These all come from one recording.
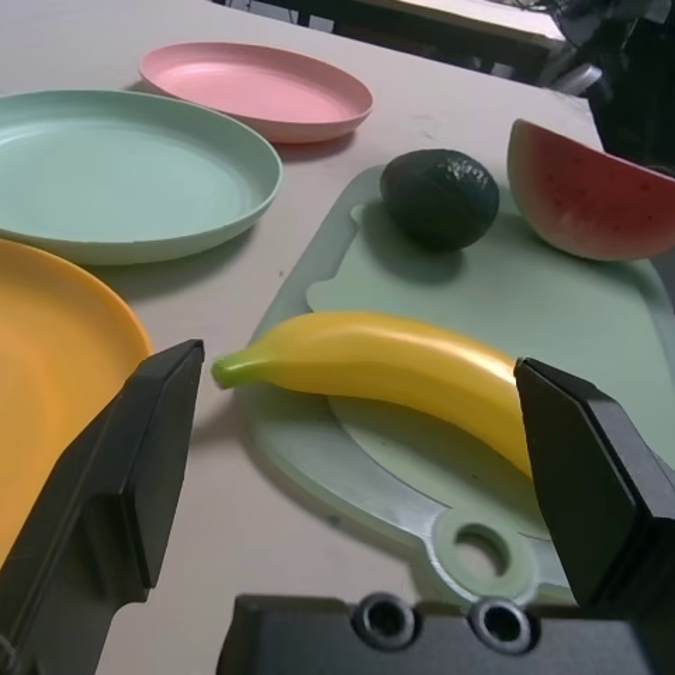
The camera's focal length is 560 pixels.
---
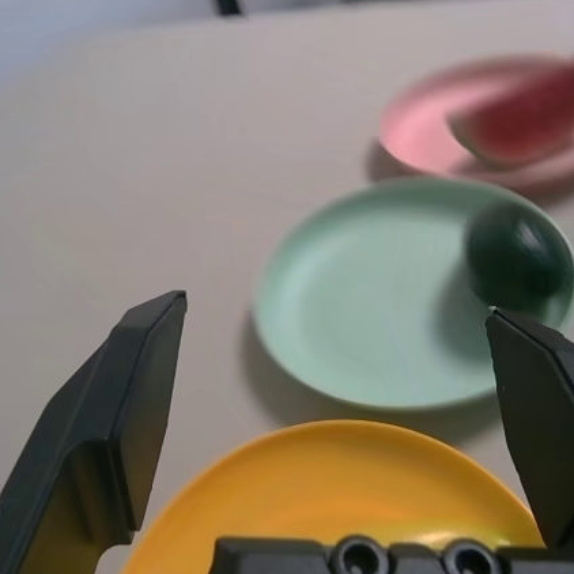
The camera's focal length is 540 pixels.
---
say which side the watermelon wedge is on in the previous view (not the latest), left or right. right
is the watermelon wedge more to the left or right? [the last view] right
